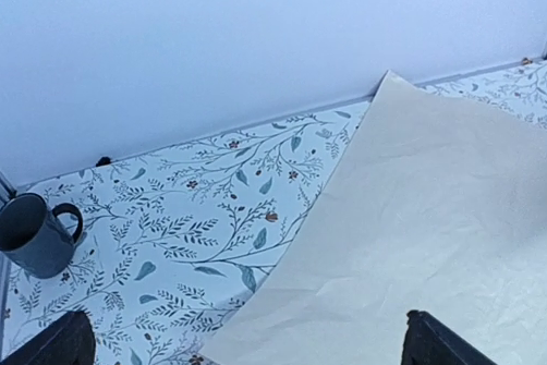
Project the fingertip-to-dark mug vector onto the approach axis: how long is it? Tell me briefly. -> I'd say 0.246 meters.
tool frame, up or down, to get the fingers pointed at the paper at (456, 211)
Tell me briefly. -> Move down.
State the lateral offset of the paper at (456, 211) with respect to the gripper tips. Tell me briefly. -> Roughly 0.273 meters right for the paper.
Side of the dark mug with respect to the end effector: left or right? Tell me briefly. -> From what I can see, left.
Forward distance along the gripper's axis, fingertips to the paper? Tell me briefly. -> That'd be 0.290 meters.
